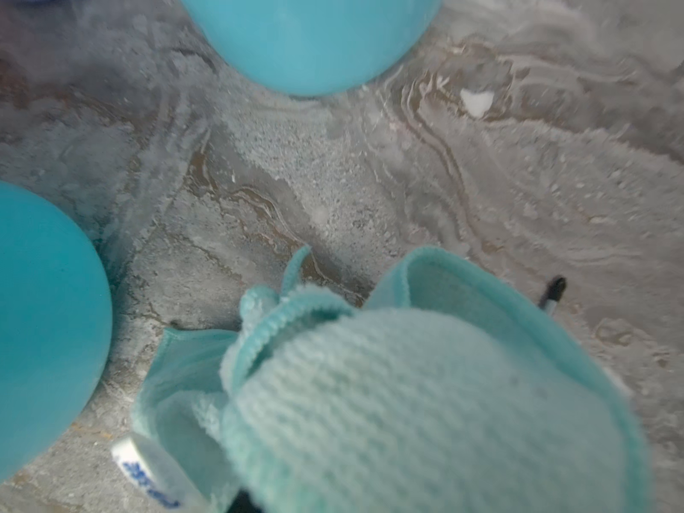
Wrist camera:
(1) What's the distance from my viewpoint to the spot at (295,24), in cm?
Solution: 13.3 centimetres
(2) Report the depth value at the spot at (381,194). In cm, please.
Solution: 19.7 centimetres
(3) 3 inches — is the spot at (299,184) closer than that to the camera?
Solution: nope
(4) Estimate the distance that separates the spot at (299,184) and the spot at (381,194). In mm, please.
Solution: 57 millimetres
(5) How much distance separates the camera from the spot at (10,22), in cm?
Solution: 20.2 centimetres
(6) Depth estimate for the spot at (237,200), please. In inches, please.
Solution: 7.7 inches
